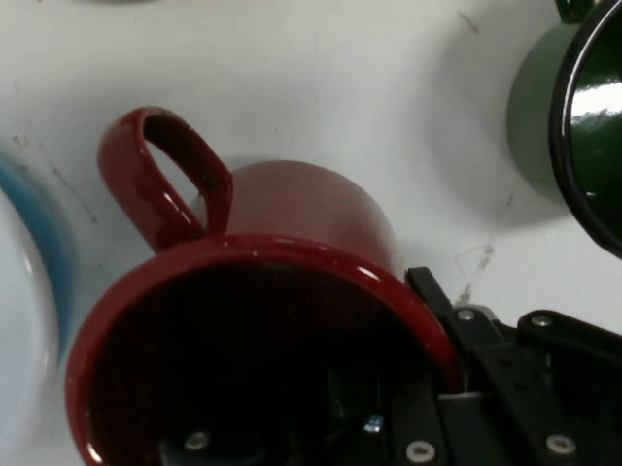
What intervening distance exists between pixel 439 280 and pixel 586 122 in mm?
86

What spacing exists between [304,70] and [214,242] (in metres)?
0.14

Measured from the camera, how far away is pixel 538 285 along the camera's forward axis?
256mm

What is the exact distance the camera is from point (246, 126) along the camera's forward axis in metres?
0.25

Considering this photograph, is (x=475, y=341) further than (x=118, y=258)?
No

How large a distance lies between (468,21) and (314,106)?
0.226 ft

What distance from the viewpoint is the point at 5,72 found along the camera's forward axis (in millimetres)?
243

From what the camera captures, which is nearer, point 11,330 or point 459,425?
point 459,425

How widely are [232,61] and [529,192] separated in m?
0.13

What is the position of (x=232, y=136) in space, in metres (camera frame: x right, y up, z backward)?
(-0.033, 0.040, -0.246)

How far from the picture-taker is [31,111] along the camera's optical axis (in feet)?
0.81

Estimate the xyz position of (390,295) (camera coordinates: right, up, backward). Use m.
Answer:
(0.017, -0.014, -0.129)

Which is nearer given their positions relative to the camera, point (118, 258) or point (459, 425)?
point (459, 425)

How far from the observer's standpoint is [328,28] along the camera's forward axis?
0.775 feet

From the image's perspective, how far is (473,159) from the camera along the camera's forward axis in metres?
0.24

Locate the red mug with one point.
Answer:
[263, 331]

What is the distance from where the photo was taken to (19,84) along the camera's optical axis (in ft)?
0.80

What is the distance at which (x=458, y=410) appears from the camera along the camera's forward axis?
112 mm
